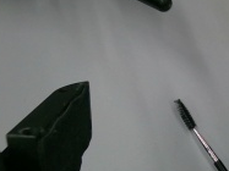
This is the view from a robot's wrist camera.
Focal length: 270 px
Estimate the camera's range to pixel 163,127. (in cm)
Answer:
It's about 21.2 cm away.
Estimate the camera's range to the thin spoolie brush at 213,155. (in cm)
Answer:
I'd estimate 19.3 cm.
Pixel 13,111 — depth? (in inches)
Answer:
Roughly 9.5 in from the viewpoint.
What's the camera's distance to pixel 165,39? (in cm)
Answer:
It's about 24.9 cm away.
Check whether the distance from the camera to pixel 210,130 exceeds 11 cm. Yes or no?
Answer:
Yes.
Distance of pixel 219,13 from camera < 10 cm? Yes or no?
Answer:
No.
